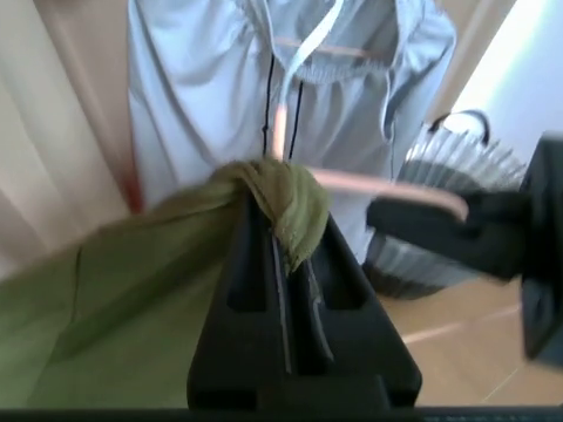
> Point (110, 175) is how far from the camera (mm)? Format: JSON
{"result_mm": 752}
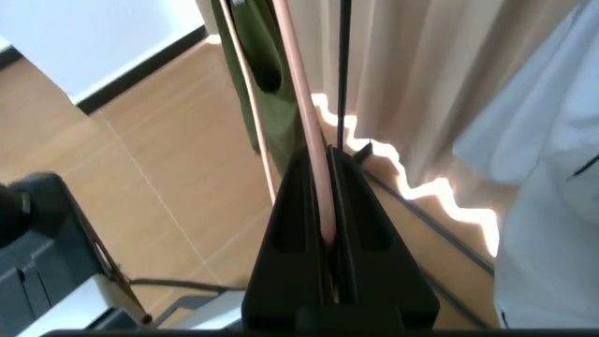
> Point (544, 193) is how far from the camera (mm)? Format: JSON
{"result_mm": 480}
